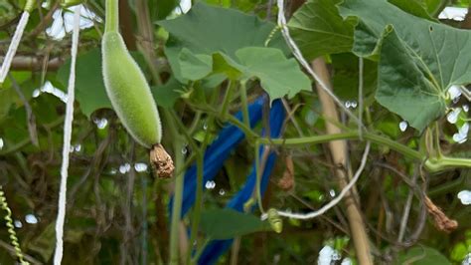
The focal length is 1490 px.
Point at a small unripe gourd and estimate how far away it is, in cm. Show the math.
Location: (129, 92)
Endpoints: (105, 32), (151, 146)
Span in the image = sqrt((151 - 105)^2 + (146 - 32)^2) = 123 px
Physical span ≈ 7.9 cm
Depth = focal length * physical span / span in the image = 1490 * 7.9 / 123 = 95.7 cm
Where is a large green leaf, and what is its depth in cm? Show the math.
Location: (250, 68)
Endpoints: (180, 59), (308, 78)
Span in the image = sqrt((308 - 180)^2 + (78 - 59)^2) = 129 px
Physical span ≈ 10.1 cm
Depth = focal length * physical span / span in the image = 1490 * 10.1 / 129 = 116.7 cm
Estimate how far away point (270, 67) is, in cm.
117.2
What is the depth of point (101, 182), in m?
1.538
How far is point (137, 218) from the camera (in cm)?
148.0
